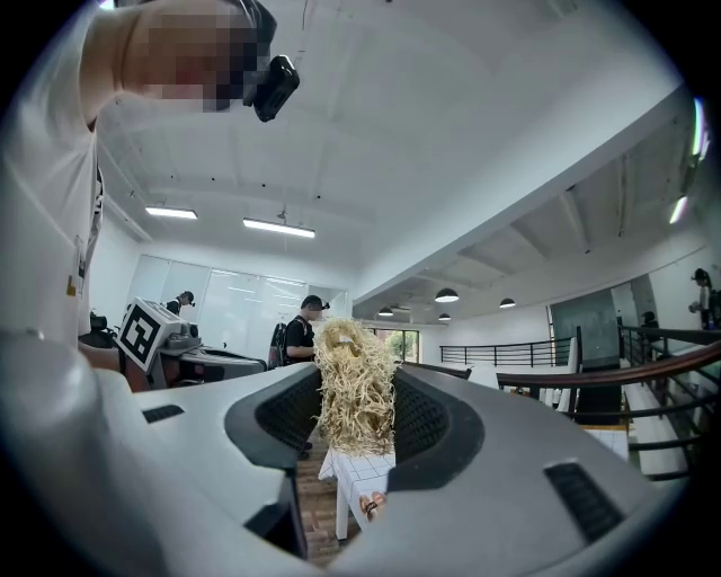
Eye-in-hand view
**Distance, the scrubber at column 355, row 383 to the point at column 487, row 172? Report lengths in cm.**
Roughly 187.2 centimeters in a straight line.

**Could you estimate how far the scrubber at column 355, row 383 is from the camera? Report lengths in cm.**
Somewhere near 9.1 centimeters.

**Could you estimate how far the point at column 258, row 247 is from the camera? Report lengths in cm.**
Roughly 355.7 centimeters.

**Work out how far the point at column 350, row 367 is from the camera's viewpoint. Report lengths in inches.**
I'd estimate 3.8 inches.

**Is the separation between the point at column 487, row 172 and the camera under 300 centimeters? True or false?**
True.

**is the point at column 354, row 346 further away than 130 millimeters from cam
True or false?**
False.

